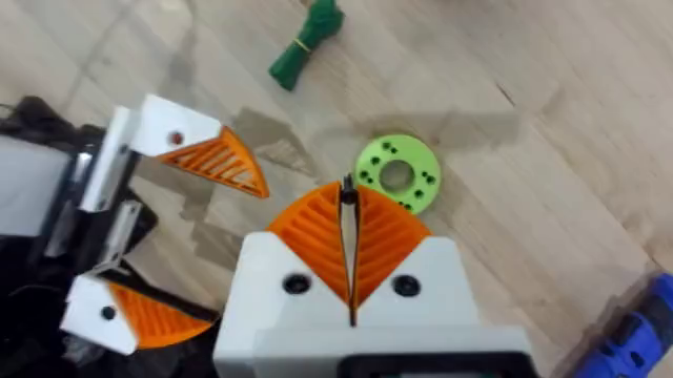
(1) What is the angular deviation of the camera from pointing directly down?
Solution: approximately 12°
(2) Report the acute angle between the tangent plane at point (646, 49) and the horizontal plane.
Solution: approximately 0°
